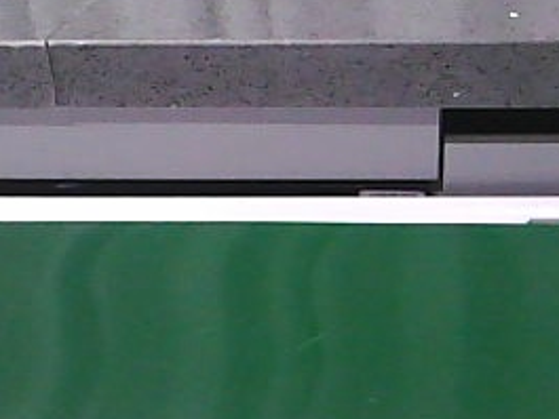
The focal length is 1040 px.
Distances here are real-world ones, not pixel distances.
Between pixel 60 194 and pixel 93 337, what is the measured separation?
300mm

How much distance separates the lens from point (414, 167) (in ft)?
2.01

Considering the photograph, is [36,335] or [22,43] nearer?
[36,335]

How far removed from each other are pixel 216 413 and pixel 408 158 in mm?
325

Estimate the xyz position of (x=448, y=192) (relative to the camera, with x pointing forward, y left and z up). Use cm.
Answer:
(61.9, -10.1, 1.0)

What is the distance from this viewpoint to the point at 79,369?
13.36 inches

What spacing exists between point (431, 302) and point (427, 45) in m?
0.23

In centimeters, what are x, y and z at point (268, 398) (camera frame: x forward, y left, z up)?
(31.8, 0.3, -5.9)

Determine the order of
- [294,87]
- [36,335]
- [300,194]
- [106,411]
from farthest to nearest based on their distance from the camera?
1. [300,194]
2. [294,87]
3. [36,335]
4. [106,411]

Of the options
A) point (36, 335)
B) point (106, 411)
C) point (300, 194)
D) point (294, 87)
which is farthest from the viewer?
point (300, 194)

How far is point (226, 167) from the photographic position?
623mm

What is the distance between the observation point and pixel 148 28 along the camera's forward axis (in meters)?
0.60

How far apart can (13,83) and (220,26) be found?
0.395 ft

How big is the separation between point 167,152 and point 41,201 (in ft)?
0.27

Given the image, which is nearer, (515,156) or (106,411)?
(106,411)

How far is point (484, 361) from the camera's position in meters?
0.33

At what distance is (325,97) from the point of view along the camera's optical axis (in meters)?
0.58

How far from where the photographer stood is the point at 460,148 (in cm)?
60.4

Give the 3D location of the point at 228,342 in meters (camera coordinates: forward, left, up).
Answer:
(0.349, 0.017, -0.045)

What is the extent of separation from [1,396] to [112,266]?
3.46 inches

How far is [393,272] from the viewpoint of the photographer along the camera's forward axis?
1.269ft

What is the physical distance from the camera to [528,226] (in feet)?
1.36
